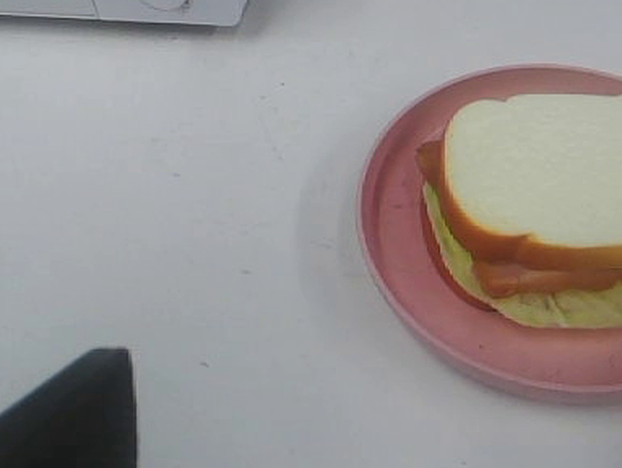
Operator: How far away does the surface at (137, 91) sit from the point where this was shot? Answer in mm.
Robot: 520 mm
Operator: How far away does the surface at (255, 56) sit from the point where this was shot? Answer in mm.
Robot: 533 mm
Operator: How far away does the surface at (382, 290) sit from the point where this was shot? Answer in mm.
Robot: 390 mm
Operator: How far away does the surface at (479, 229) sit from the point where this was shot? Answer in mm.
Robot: 373 mm
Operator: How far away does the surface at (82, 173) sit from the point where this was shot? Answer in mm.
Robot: 482 mm
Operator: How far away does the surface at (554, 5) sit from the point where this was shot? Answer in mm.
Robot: 549 mm
